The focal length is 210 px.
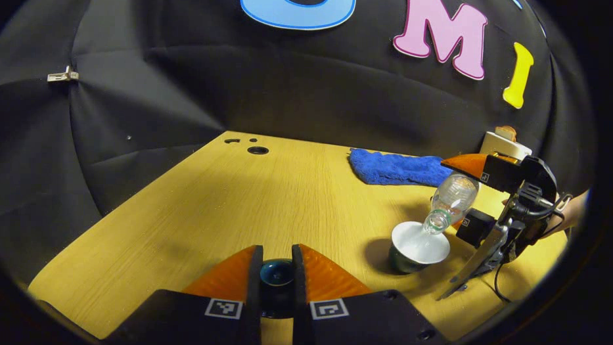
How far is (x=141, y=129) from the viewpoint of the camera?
18.97 inches

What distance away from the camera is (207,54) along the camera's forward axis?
43.6cm

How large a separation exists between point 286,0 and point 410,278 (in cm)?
63.6

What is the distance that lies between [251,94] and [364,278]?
21.56 inches

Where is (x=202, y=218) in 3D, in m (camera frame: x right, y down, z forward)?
(-0.141, 0.076, 0.263)

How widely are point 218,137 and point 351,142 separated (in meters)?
0.414

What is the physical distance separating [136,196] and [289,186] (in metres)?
0.275

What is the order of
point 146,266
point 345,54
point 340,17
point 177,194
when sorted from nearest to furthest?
point 146,266, point 177,194, point 340,17, point 345,54

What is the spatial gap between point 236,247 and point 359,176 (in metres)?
0.328

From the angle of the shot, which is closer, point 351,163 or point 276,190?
point 276,190

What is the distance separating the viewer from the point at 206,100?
54.3 cm

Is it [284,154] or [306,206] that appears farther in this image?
[284,154]

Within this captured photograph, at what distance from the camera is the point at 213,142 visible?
570 mm

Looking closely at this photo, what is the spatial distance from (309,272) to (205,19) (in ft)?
2.026

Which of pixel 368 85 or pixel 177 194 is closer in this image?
pixel 177 194

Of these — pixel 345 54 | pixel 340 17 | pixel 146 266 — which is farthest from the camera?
pixel 345 54

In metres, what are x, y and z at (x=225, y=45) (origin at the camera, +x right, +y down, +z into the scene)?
(-0.200, -0.367, 0.425)

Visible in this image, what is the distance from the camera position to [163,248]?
194 mm

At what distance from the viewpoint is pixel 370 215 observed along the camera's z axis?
33.6 cm

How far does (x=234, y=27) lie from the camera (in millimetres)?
388

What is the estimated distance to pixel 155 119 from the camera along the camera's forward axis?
498 millimetres

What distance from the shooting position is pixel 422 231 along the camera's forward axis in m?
0.232

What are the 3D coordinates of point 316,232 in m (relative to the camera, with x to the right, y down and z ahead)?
(0.015, 0.094, 0.282)
